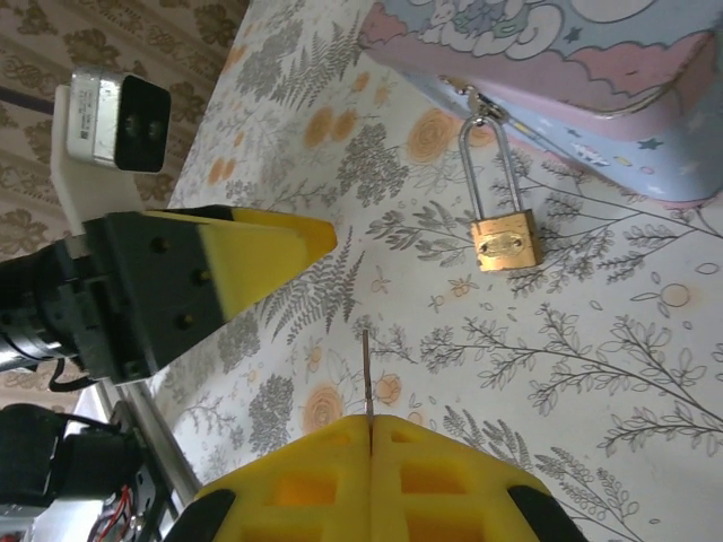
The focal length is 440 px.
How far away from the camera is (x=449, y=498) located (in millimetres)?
62

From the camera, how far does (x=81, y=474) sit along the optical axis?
0.416m

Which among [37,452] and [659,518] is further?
[37,452]

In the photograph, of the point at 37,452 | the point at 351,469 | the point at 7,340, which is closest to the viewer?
the point at 351,469

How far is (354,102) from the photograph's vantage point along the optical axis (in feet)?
1.205

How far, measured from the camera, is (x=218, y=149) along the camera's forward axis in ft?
1.894

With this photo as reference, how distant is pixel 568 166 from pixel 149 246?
18.6cm

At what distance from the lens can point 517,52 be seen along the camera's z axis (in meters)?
0.153

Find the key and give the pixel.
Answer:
(367, 381)

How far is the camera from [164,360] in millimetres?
159

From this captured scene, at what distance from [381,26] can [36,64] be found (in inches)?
24.35

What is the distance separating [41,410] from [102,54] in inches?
20.24

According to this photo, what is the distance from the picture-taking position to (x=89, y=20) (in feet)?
2.060

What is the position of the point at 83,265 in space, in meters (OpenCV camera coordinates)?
(-0.111, -0.002, 0.172)

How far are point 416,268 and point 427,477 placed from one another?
19.3 centimetres

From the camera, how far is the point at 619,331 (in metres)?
0.172

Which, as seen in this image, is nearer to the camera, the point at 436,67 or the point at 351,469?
the point at 351,469

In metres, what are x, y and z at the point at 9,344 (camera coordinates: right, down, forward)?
(-0.165, 0.035, 0.202)
